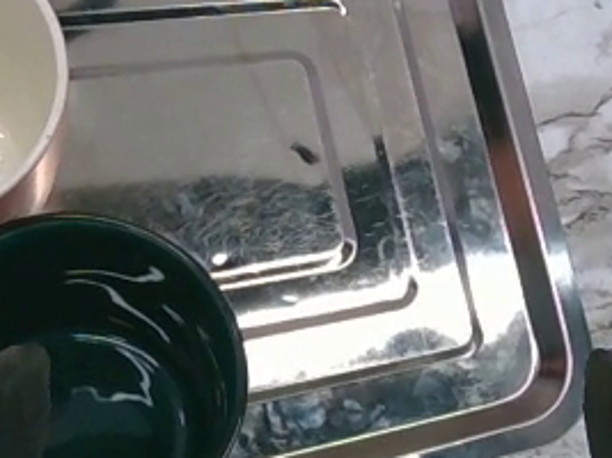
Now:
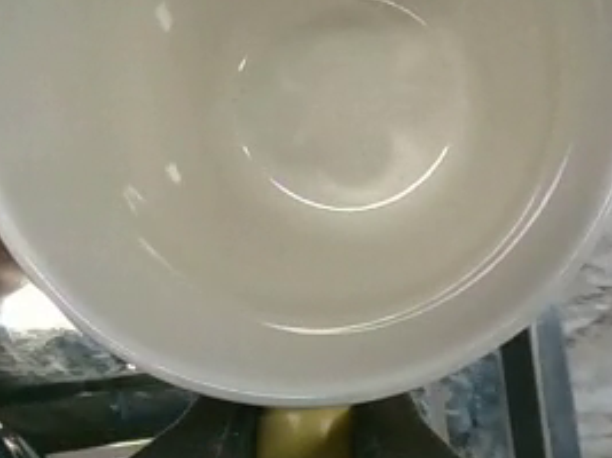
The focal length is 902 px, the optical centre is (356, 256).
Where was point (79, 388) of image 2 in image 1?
hidden
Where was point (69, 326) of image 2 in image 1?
hidden
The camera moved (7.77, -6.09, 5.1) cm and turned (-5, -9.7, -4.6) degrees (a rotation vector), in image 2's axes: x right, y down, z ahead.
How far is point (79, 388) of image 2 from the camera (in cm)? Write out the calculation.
Same point in image 1: hidden, so can't triangulate
Depth by eye ≈ 28.1 cm
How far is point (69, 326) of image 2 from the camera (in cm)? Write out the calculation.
Same point in image 1: hidden, so can't triangulate
Depth by eye ≈ 28.3 cm
